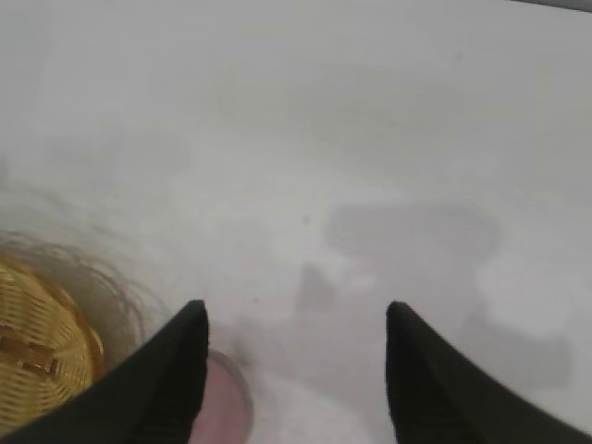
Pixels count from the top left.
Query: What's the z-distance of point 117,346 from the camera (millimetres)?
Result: 260 mm.
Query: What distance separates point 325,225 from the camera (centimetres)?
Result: 25.0 cm.
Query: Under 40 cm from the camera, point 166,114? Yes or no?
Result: Yes.
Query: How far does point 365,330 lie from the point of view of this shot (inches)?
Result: 9.3 in.
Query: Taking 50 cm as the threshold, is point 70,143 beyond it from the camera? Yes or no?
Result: No.
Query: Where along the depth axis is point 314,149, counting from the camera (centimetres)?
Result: 26.0 cm.
